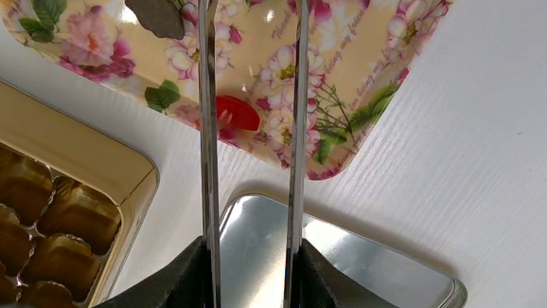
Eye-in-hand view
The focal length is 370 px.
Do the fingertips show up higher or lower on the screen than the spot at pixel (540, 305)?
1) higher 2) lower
1) higher

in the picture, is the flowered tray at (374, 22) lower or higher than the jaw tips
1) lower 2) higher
2) higher

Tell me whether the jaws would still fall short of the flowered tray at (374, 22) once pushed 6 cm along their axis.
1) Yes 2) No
1) Yes

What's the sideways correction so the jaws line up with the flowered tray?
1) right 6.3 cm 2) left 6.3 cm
1) right 6.3 cm

